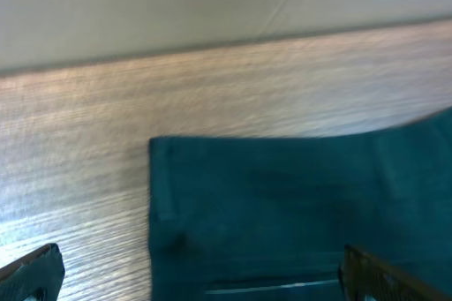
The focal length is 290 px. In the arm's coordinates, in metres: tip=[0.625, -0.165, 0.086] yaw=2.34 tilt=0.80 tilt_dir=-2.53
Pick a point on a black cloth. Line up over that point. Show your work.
Black cloth: at (262, 201)
Spot straight below the gripper: (178, 257)
Gap right in the picture ≈ 0.057 m
Gap up in the picture ≈ 0.037 m
Picture right, in the arm's axes = (cos(yaw), sin(yaw)) = (cos(2.34), sin(2.34)) = (-0.696, 0.718)
Picture up, in the arm's axes = (-sin(yaw), cos(yaw)) = (-0.718, -0.696)
Move = gap right × picture right + gap up × picture up = 0.057 × (-0.696, 0.718) + 0.037 × (-0.718, -0.696) = (-0.066, 0.015) m
New position = tip + move = (0.625, -0.165) + (-0.066, 0.015) = (0.559, -0.150) m
Length of the move = √((-0.066)² + 0.015²) = 0.068 m
Lined up already (within 0.02 m)? 0.068 ≥ 0.02, so no
